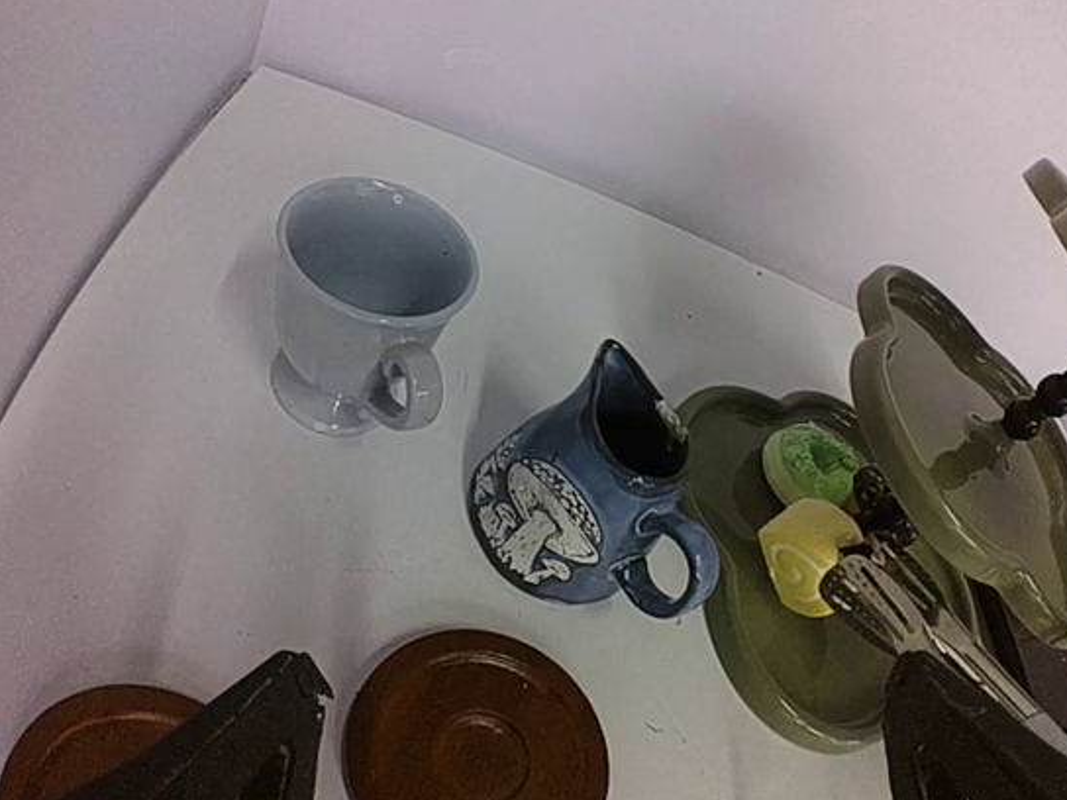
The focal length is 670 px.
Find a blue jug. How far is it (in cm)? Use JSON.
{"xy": [589, 485], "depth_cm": 26.6}
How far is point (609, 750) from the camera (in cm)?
26.2
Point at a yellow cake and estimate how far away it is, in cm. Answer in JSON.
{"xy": [805, 553], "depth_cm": 32.6}
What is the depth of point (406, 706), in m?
0.226
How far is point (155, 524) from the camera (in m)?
0.227
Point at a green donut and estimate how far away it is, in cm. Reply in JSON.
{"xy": [812, 463], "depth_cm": 41.3}
